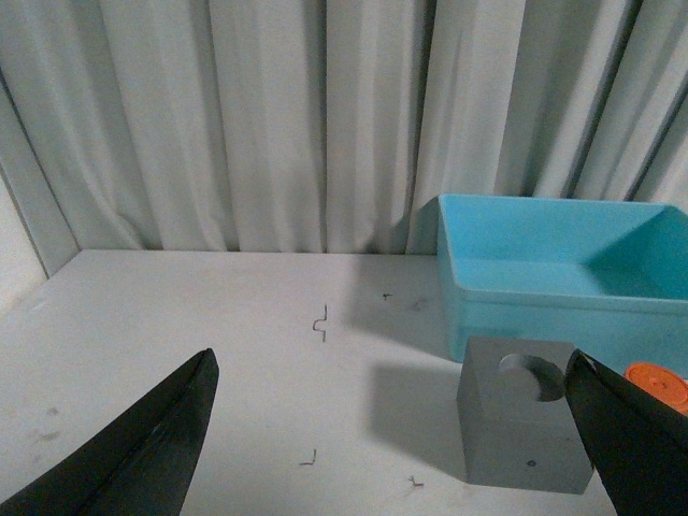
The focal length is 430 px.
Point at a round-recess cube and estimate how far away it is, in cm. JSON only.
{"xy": [524, 413], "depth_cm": 30.8}
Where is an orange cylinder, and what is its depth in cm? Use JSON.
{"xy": [658, 383], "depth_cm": 33.4}
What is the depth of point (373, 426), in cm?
39.9
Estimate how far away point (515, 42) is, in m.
0.490
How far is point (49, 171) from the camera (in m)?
0.593
